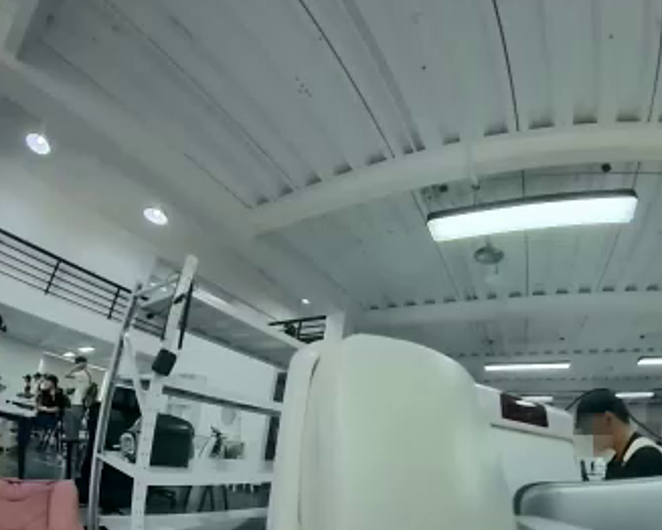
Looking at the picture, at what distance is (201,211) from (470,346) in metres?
4.021

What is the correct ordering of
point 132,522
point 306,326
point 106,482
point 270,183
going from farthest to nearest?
point 306,326
point 270,183
point 106,482
point 132,522

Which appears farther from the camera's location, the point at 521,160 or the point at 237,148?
the point at 237,148

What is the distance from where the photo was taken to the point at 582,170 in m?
1.555

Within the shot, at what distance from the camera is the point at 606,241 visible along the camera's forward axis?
75.50 inches

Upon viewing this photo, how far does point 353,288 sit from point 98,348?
6.604 m

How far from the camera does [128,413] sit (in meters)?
2.016

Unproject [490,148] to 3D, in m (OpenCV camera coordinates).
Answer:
(0.818, -0.669, 1.547)

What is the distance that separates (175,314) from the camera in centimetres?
130.4

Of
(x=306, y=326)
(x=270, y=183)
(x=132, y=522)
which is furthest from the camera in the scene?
(x=306, y=326)

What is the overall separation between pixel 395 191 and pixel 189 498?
11.900ft

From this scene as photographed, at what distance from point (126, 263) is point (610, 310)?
872.9 cm

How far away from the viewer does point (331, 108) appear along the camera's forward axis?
1.718 metres

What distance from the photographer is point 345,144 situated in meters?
1.907

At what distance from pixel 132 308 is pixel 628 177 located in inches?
120.49

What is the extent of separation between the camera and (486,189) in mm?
1922

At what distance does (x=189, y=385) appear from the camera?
125.6 cm

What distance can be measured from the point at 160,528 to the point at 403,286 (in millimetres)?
2877

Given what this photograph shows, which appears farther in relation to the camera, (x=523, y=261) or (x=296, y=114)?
(x=523, y=261)

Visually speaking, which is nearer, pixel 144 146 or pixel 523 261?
pixel 144 146

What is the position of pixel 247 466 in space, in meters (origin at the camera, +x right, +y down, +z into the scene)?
(-0.566, 1.203, 1.610)

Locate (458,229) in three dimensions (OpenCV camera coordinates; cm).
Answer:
(74.2, -23.8, 176.5)

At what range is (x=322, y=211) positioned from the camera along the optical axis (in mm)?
2155
